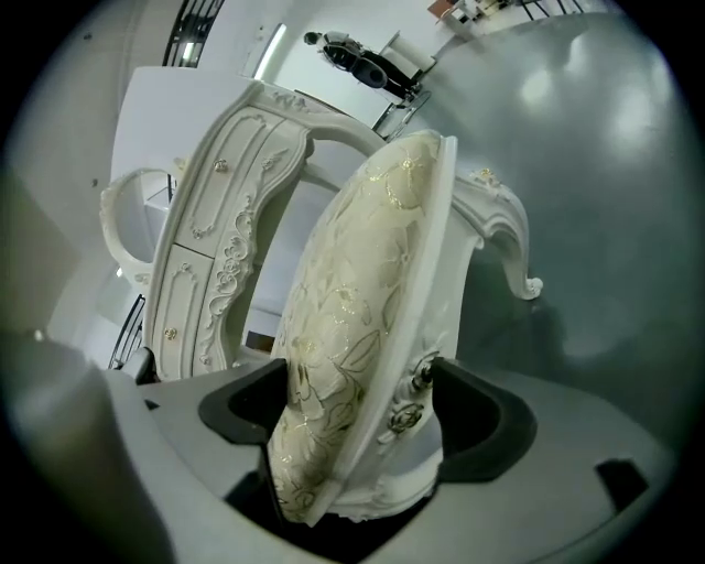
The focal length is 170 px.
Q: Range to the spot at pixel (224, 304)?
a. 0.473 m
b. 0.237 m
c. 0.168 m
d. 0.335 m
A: d
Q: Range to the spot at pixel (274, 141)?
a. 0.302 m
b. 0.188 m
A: a
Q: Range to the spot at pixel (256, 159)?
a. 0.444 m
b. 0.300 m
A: b
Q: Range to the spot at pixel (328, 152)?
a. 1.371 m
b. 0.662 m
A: b
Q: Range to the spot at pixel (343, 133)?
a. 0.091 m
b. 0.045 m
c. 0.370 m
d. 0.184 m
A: c
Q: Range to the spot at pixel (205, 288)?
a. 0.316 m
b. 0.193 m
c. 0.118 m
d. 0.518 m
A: a
